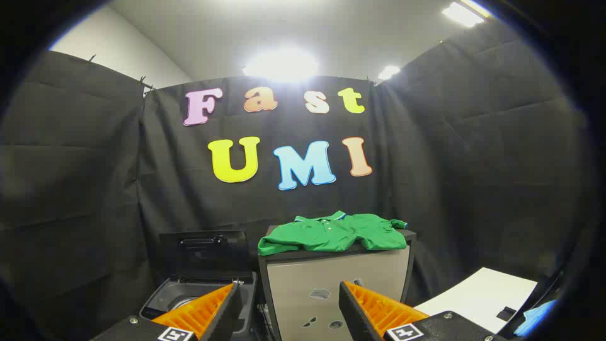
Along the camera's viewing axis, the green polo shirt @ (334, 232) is 51.5 cm out.
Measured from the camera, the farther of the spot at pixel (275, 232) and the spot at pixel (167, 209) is the spot at pixel (167, 209).
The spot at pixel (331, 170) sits 128.2 cm from the camera.
